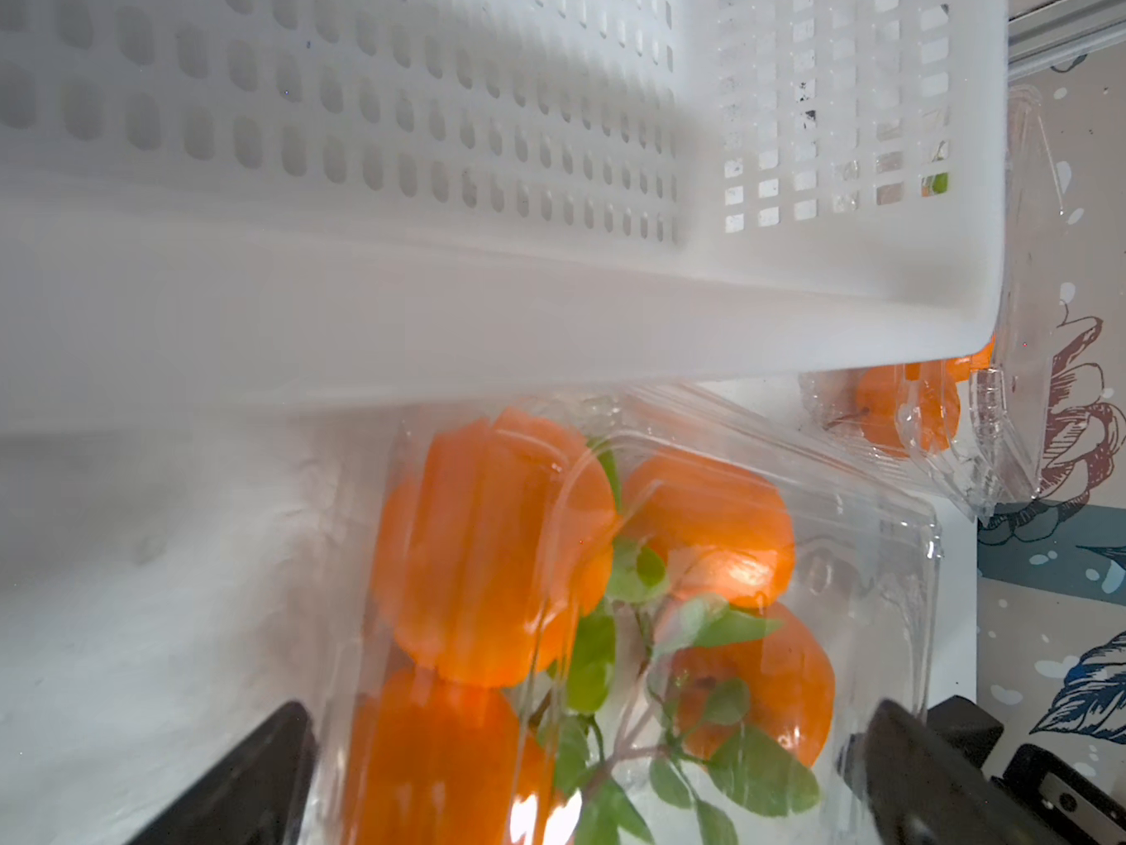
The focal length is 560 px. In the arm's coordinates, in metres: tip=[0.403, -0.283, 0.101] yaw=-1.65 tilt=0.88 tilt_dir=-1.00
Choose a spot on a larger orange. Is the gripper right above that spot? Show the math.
Larger orange: at (455, 837)
Spot straight below the gripper: (470, 660)
Gap right in the image ≈ -0.005 m
Gap up in the image ≈ -0.034 m
Image right, in the arm's axes = (cos(yaw), sin(yaw)) = (cos(-1.65), sin(-1.65)) = (-0.079, -0.997)
Image up, in the arm's axes = (-sin(yaw), cos(yaw)) = (0.997, -0.079)
Move = gap right × image right + gap up × image up = -0.005 × (-0.079, -0.997) + (-0.034) × (0.997, -0.079) = (-0.034, 0.008) m
New position = tip + move = (0.403, -0.283) + (-0.034, 0.008) = (0.369, -0.275) m
Length of the move = √((-0.034)² + 0.008²) = 0.035 m
Lined up (within 0.02 m)? 0.035 ≥ 0.02, so no
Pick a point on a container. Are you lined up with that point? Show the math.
Container: at (521, 159)
Spot straight below the gripper: (470, 660)
Gap right in the image ≈ 0.045 m
Gap up in the image ≈ 0.130 m
Image right, in the arm's axes = (cos(yaw), sin(yaw)) = (cos(-1.65), sin(-1.65)) = (-0.079, -0.997)
Image up, in the arm's axes = (-sin(yaw), cos(yaw)) = (0.997, -0.079)
Move = gap right × image right + gap up × image up = 0.045 × (-0.079, -0.997) + 0.130 × (0.997, -0.079) = (0.126, -0.055) m
New position = tip + move = (0.403, -0.283) + (0.126, -0.055) = (0.529, -0.338) m
Length of the move = √(0.126² + (-0.055)²) = 0.137 m
Lined up (within 0.02 m)? 0.137 ≥ 0.02, so no
